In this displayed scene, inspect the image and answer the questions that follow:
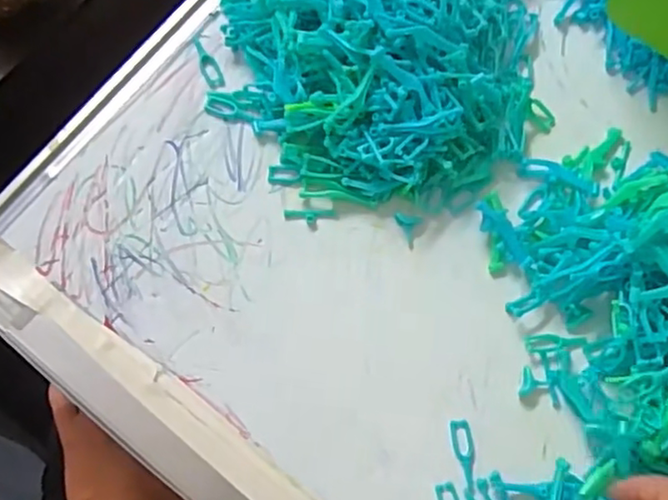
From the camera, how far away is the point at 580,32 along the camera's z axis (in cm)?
46.1

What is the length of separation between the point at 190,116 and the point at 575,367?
0.294 meters

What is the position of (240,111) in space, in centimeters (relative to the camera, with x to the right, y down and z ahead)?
(-6.3, -9.2, 42.8)

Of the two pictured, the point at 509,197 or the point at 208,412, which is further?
the point at 509,197

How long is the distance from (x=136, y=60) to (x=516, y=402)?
1.093ft

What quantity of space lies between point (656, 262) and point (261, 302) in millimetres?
235

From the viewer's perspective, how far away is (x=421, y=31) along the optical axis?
1.316 ft

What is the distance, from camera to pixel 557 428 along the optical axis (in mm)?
387

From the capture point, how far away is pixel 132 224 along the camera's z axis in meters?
0.404

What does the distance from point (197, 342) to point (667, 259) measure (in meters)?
0.281

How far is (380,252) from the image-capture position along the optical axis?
410 mm

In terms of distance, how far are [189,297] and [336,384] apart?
107mm

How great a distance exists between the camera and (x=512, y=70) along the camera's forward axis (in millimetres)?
444

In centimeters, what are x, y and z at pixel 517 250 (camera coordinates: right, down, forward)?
(11.4, 0.1, 40.6)

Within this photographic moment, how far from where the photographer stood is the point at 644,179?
0.415 metres

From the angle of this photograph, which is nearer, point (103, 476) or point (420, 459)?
point (420, 459)

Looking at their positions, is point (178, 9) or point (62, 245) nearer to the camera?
point (62, 245)

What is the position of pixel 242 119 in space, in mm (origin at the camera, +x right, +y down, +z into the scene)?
(-61, -87, 427)

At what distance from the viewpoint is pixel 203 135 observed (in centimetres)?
42.4

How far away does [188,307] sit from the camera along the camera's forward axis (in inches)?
15.53

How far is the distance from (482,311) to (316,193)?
0.128 metres
